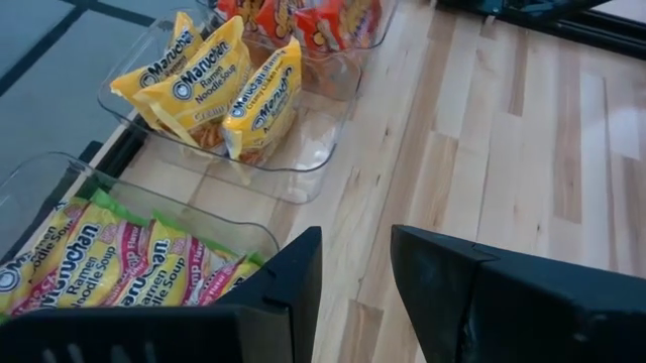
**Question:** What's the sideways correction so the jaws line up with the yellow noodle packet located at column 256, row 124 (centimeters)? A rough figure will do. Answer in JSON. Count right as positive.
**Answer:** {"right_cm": -8}

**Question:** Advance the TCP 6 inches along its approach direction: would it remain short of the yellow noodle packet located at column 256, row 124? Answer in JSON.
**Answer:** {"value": true}

